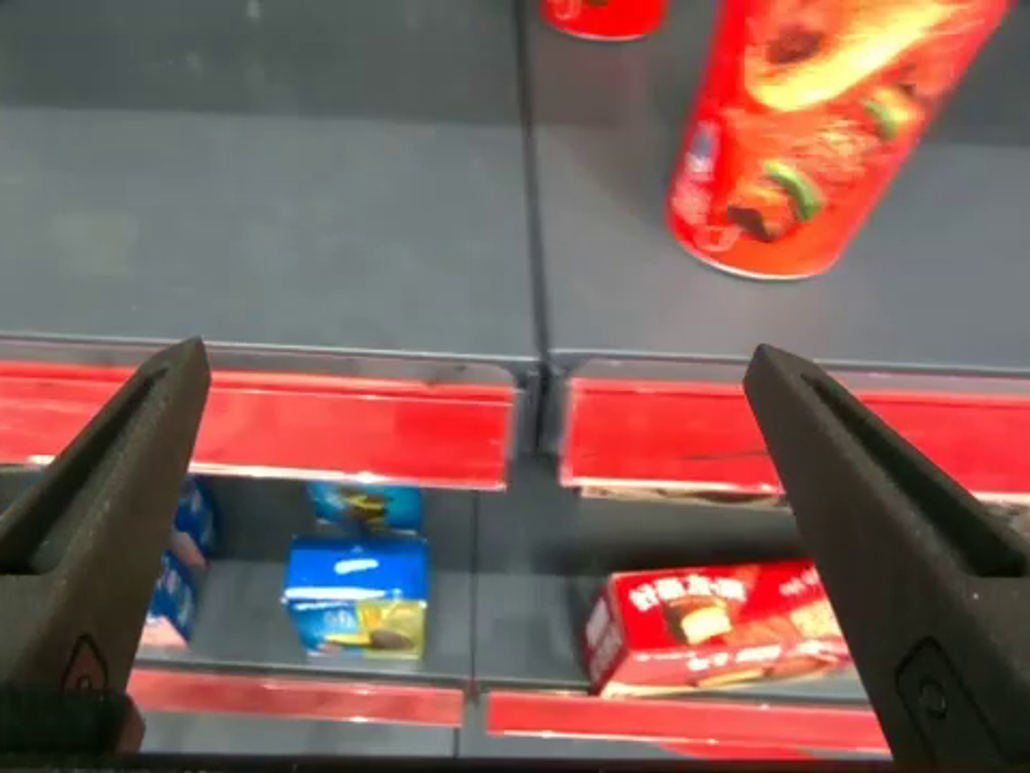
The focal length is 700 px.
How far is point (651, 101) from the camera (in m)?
0.32
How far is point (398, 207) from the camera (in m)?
0.28
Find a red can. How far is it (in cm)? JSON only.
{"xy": [814, 129], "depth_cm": 20.7}
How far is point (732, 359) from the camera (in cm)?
22.7
